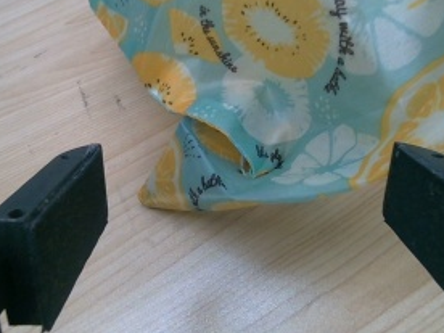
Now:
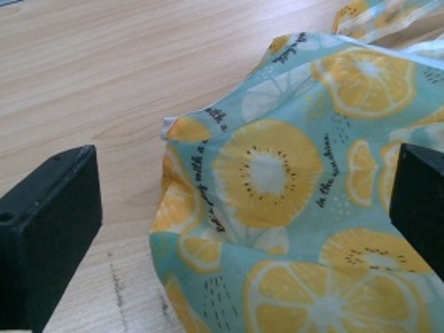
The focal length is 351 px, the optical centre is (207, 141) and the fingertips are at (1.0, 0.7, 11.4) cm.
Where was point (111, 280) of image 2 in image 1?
[79, 94]
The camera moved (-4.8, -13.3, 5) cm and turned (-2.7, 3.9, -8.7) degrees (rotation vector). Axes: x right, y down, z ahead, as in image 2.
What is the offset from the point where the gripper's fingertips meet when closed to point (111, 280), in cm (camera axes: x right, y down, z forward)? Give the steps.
Match in image 1: (79, 94)
Lens distortion: small
Corrected for the turn = (79, 94) rotated by (2.7, -3.9, 8.7) degrees = (60, 54)
Disparity in y = 54 - 280 = -226 px
Pixels from centre = 54 - 141 = -87 px
Depth = (focal length · move down - pixels from centre · move ahead) / disparity = (351 · (-13.3) - (-87) · 5) / (-226) = (-4668.3 - (-435)) / (-226) = -4233.3 / (-226) = 18.7 cm
Right of the camera = (x - centre x) · depth / focal length = (111 - 207) · 18.7 / 351 = -5.1 cm
Down from the camera = (y - centre y) · depth / focal length = (280 - 141) · 18.7 / 351 = 7.4 cm
From the fingertips = (right, down, depth) - fingertips = (-5.1, 7.4, 18.7) - (1.0, 0.7, 11.4) = (-6.1, 6.7, 7.3) cm
Would closing now pinch that exact spot? no
